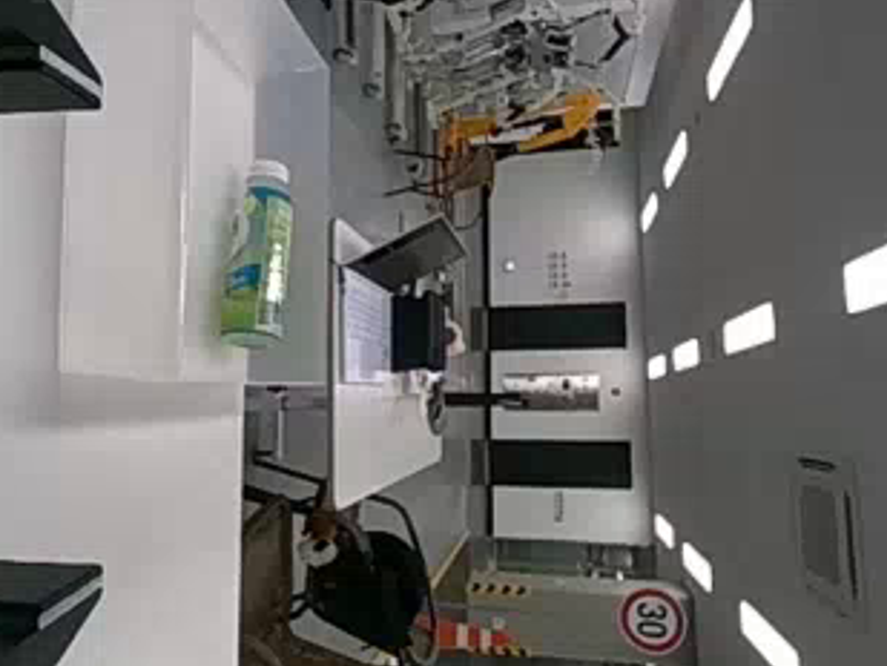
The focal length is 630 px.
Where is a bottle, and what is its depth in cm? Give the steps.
Position in the image: (256, 274)
Edges: (233, 252), (287, 257)
Size in the image = √((287 − 233)² + (257 − 252)²) = 54 px
Physical size ≈ 5.1 cm
Distance from the camera = focal length × physical size ÷ size in the image = 630 × 5.1 ÷ 54 = 59.5 cm
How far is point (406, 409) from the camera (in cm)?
178.6
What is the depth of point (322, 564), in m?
1.721
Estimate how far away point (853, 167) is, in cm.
317.4
